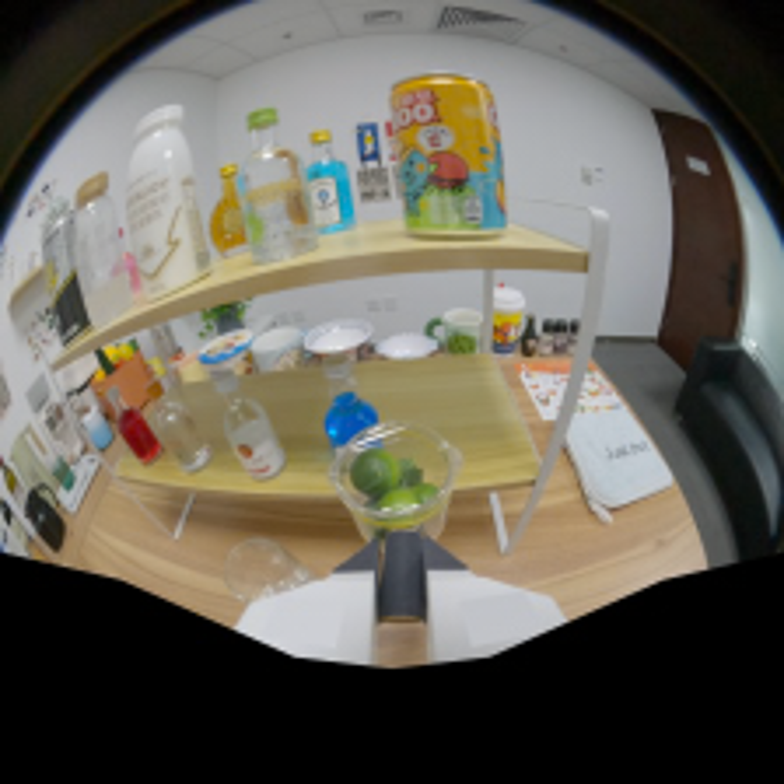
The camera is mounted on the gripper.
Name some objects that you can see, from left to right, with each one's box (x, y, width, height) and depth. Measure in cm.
1. red liquid bottle: [108, 388, 56, 78], 23.9 cm
2. clear glass bottle: [150, 371, 64, 101], 22.3 cm
3. clear glass bottle: [210, 164, 38, 95], 22.3 cm
4. clear glass bottle: [214, 368, 73, 112], 21.1 cm
5. clear drinking glass: [224, 539, 88, 63], 23.7 cm
6. clear glass bottle: [242, 108, 76, 154], 12.3 cm
7. clear glass bottle: [308, 130, 49, 104], 19.6 cm
8. round blue bottle: [326, 392, 52, 56], 20.8 cm
9. white bowl: [374, 332, 64, 28], 67.0 cm
10. white fabric pouch: [567, 406, 105, 116], 36.5 cm

